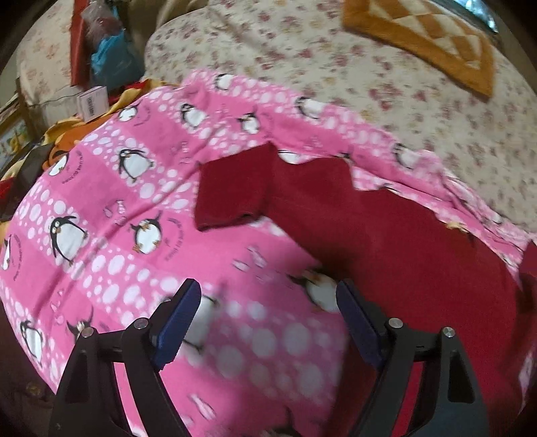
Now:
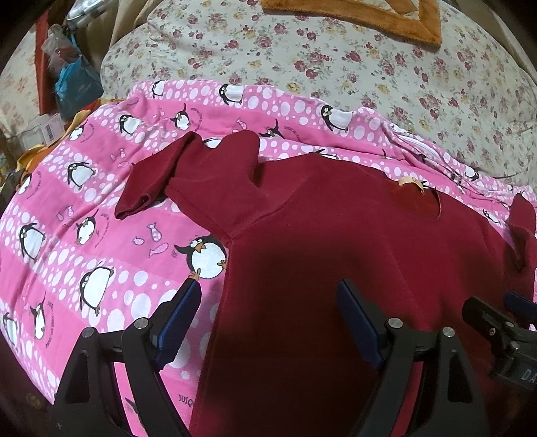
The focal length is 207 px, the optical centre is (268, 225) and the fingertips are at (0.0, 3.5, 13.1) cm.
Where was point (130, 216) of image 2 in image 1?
[217, 230]
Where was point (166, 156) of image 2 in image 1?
[254, 166]
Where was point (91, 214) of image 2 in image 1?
[152, 215]
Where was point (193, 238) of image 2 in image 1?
[305, 268]
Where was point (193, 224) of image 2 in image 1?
[301, 252]
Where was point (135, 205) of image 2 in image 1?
[230, 220]
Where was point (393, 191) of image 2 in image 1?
[443, 232]
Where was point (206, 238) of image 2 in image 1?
[319, 269]
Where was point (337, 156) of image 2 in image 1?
[401, 192]
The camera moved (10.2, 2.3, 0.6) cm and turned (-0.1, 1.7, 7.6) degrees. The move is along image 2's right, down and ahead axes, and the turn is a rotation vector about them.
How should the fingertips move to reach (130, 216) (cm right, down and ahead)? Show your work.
Same point in image 1: (217, 230)
Lens distortion: too large to triangulate
Depth ≈ 20.1 cm
Right of the camera ≈ -16.0 cm
Down from the camera ≈ -1.0 cm
From the fingertips = (right, down, depth) − fingertips = (-16.0, -1.0, 20.1) − (0.0, 3.5, 13.1) = (-16.0, -4.5, 7.0) cm
Between the fingers? no
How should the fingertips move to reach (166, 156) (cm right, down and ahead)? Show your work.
Same point in image 1: (254, 166)
Lens distortion: too large to triangulate
Depth ≈ 25.2 cm
Right of the camera ≈ -14.3 cm
Down from the camera ≈ -9.7 cm
From the fingertips = (right, down, depth) − fingertips = (-14.3, -9.7, 25.2) − (0.0, 3.5, 13.1) = (-14.3, -13.2, 12.1) cm
Between the fingers? no
